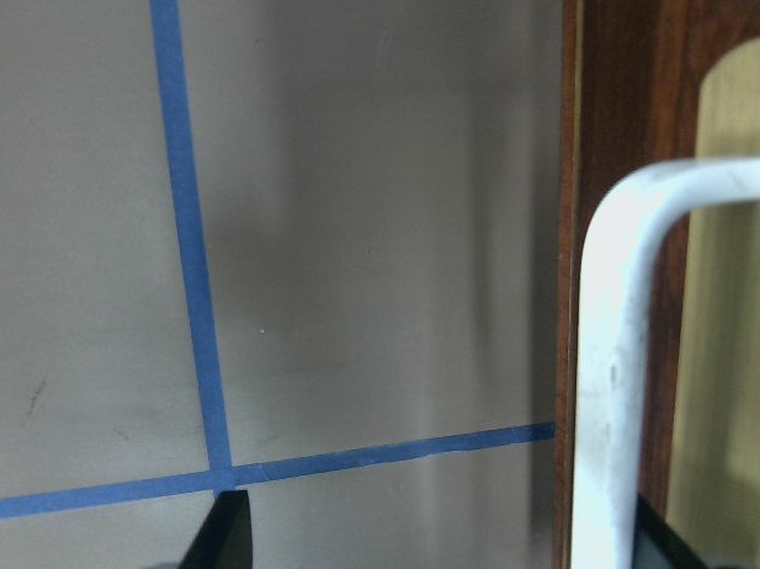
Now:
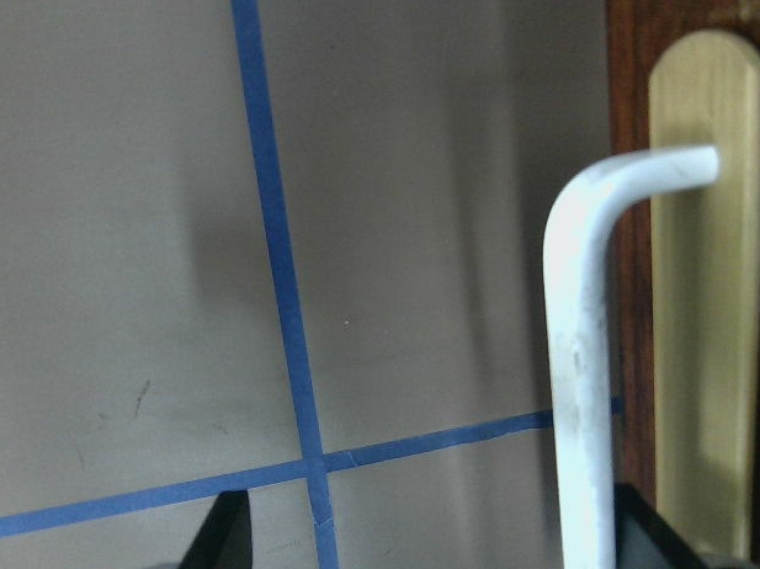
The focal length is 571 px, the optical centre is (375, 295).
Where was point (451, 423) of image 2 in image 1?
[371, 440]
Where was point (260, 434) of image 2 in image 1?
[165, 442]
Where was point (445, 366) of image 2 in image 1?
[367, 382]
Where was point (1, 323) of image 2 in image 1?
out of view
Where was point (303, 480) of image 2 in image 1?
[209, 493]
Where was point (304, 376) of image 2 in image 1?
[215, 384]
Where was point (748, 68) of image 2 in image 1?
moved
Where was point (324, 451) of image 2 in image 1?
[234, 463]
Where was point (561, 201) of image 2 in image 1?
moved
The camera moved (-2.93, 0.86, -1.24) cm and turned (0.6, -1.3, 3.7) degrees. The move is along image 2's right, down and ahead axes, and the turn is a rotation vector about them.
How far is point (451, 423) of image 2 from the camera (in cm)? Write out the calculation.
Same point in image 1: (371, 440)
Lens distortion: small
With the camera's turn undone = (371, 440) rotated by (-0.6, 1.3, -3.7) degrees = (394, 446)
Shift in x = 394 − 451 = -57 px
Pixels from centre = 394 − 375 = 19 px
Depth = (focal length × move right − pixels from centre × move ahead) / shift = (571 × (-2.93) − 19 × (-1.24)) / (-57) = (-1673.03 − (-23.56)) / (-57) = -1649.47 / (-57) = 28.9 cm
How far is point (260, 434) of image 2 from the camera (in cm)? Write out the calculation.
Same point in image 1: (165, 442)
Lens distortion: small
With the camera's turn undone = (165, 442) rotated by (-0.6, 1.3, -3.7) degrees = (189, 460)
Shift in x = 189 − 260 = -71 px
Pixels from centre = 189 − 375 = -186 px
Depth = (focal length × move right − pixels from centre × move ahead) / shift = (571 × (-2.93) − (-186) × (-1.24)) / (-71) = (-1673.03 − 230.64) / (-71) = -1903.67 / (-71) = 26.8 cm
